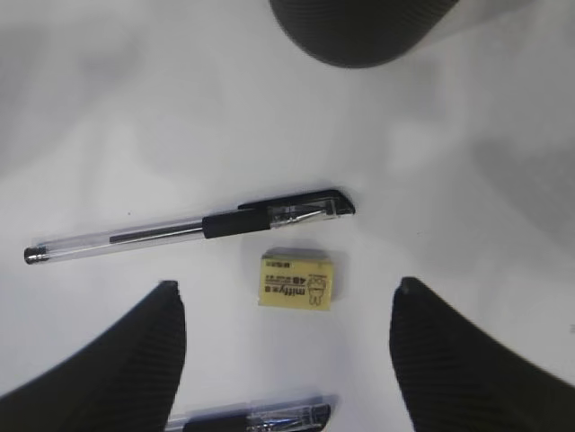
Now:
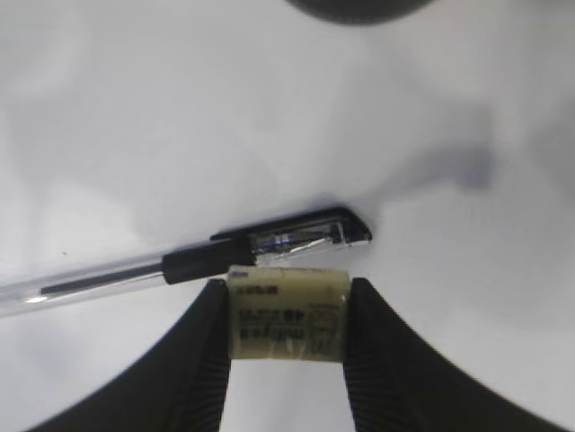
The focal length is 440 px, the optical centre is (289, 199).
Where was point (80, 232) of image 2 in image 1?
[143, 197]
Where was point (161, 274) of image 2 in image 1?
[201, 230]
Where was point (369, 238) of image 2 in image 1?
[353, 212]
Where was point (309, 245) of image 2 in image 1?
[310, 214]
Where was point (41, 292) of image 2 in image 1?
[110, 240]
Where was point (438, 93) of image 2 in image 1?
[407, 112]
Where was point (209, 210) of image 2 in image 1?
[239, 186]
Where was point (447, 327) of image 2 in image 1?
hidden
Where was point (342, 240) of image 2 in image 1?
[334, 212]
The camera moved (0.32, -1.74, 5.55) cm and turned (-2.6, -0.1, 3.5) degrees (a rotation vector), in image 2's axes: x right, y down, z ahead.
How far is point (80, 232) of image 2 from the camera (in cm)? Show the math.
In image 1: (143, 197)
Lens distortion: small
Without the rotation = (143, 197) rotated by (2.6, 0.1, -3.5) degrees = (143, 186)
Parallax in x = 143 - 80 = 63 px
Pixels from centre = 143 - 289 = -146 px
Depth = (focal length * move right - pixels from centre * move ahead) / parallax = (440 * 0.32 - (-146) * 5.55) / 63 = (140.8 - (-810.3)) / 63 = 951.1 / 63 = 15.1 cm
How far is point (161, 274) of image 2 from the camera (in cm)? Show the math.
In image 1: (201, 230)
Lens distortion: small
Without the rotation = (201, 230) rotated by (2.6, 0.1, -3.5) degrees = (203, 215)
Parallax in y = 215 - 274 = -59 px
Pixels from centre = 215 - 199 = 16 px
Depth = (focal length * move down - pixels from centre * move ahead) / parallax = (440 * (-1.74) - 16 * 5.55) / (-59) = (-765.6 - 88.8) / (-59) = -854.4 / (-59) = 14.5 cm
